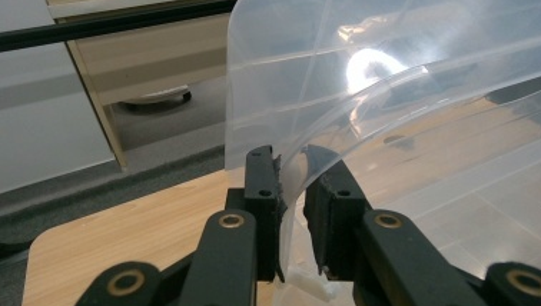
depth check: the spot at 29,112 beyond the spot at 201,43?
No.
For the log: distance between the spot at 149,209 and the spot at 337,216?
38.9 centimetres.
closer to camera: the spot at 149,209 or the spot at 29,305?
The spot at 29,305.
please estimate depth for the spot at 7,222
117.5 centimetres.
